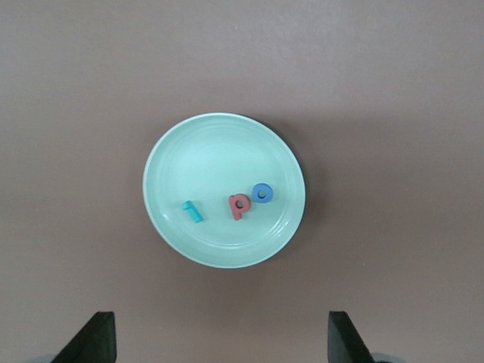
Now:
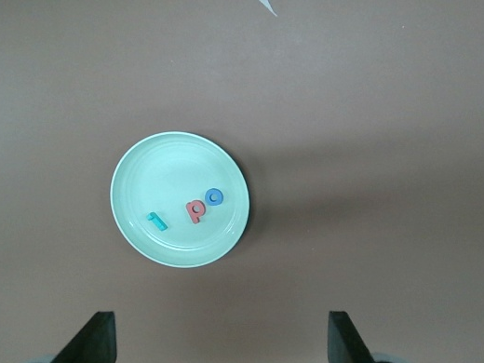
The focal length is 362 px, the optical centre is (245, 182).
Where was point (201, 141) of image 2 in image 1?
[256, 127]
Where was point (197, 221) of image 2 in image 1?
[239, 217]
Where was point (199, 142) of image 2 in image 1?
[256, 129]
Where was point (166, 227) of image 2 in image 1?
[201, 219]
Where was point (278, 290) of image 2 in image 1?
[317, 302]
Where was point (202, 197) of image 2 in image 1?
[248, 192]
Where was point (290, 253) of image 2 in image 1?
[338, 265]
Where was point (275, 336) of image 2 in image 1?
[305, 349]
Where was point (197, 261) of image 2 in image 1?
[234, 261]
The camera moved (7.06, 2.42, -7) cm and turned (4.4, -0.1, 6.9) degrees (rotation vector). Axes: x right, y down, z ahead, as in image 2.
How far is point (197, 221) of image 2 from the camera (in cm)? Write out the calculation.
Match in image 1: (239, 217)
Lens distortion: small
Corrected for the turn = (239, 217) rotated by (-4.4, 0.1, -6.9) degrees = (246, 246)
Parallax in x = 246 - 197 = 49 px
Pixels from centre = 246 - 245 = 1 px
Depth = (focal length * move right - pixels from centre * move ahead) / parallax = (362 * 7.06 - 1 * (-7)) / 49 = (2555.72 - (-7)) / 49 = 2562.72 / 49 = 52.3 cm
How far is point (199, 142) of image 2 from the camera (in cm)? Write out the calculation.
Match in image 1: (256, 129)
Lens distortion: small
Corrected for the turn = (256, 129) rotated by (-4.4, 0.1, -6.9) degrees = (252, 156)
Parallax in x = 252 - 199 = 53 px
Pixels from centre = 252 - 245 = 7 px
Depth = (focal length * move right - pixels from centre * move ahead) / parallax = (362 * 7.06 - 7 * (-7)) / 53 = (2555.72 - (-49)) / 53 = 2604.72 / 53 = 49.1 cm
